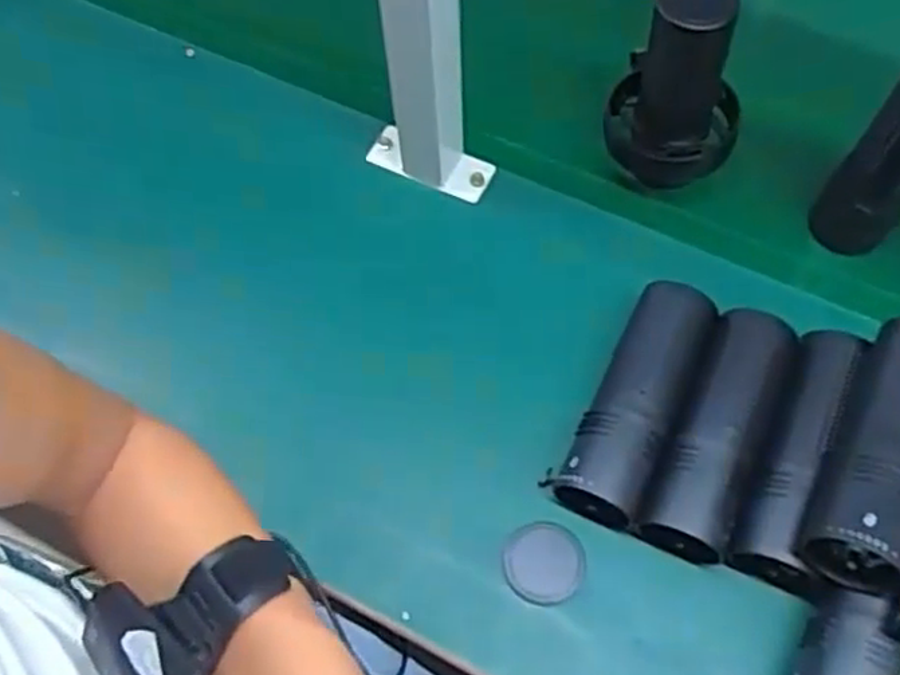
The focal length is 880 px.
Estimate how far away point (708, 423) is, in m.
0.552
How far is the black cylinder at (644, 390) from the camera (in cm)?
58.7
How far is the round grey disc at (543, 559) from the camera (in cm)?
56.5
